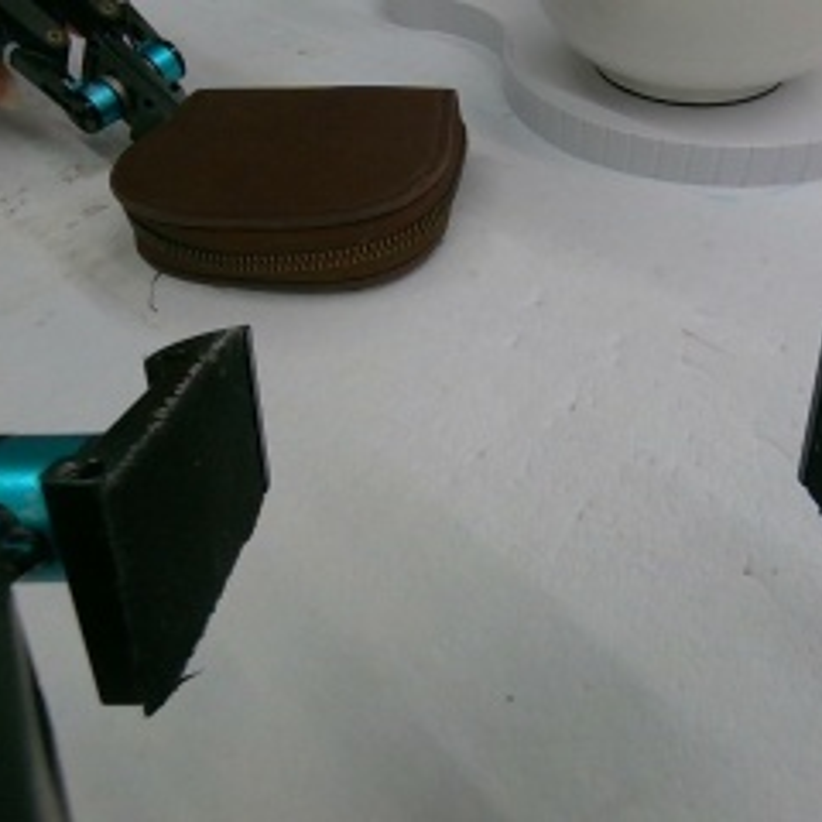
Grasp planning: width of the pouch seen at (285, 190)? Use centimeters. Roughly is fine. 10 centimeters
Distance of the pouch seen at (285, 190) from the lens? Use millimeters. 215 millimeters
